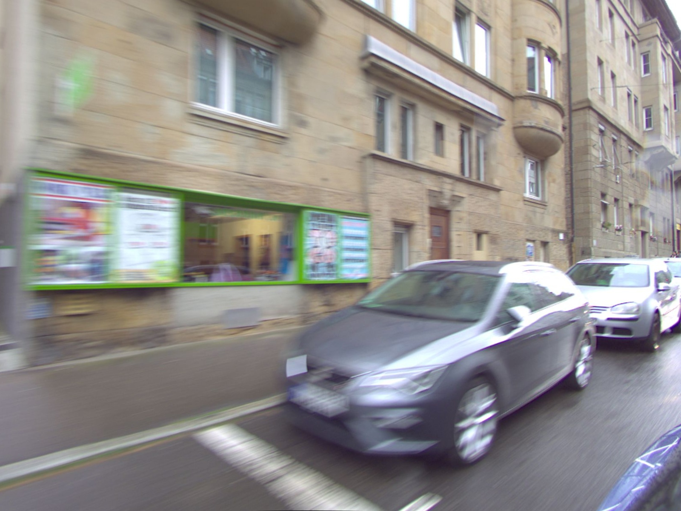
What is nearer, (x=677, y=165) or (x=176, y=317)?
(x=176, y=317)

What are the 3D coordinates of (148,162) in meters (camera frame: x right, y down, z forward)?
(-2.78, -1.30, 5.90)

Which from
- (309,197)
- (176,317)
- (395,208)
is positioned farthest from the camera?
(395,208)

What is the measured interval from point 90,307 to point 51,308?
1.48 ft

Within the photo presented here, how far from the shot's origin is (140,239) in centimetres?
571

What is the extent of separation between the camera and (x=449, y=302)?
5278mm

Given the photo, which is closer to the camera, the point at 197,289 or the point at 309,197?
the point at 197,289

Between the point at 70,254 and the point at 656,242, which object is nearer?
the point at 70,254

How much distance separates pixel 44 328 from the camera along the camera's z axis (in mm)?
4976

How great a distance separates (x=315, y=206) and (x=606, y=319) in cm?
514

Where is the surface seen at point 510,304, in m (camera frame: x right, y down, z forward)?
(1.77, 0.49, 4.57)

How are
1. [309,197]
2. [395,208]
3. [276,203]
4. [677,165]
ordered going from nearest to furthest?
[276,203] < [309,197] < [395,208] < [677,165]

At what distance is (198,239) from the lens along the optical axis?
473 inches

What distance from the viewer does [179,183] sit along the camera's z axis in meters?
6.23

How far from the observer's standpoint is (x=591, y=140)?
65.0ft

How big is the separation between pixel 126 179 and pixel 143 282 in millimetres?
1392

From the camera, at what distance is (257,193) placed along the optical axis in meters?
7.21

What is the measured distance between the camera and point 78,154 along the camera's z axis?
5.28 metres

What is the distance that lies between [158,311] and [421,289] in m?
3.73

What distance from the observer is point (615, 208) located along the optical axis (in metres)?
22.0

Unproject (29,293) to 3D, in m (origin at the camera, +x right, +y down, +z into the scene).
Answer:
(-3.78, 0.45, 4.87)

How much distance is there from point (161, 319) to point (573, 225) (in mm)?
19672

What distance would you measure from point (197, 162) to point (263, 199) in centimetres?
123
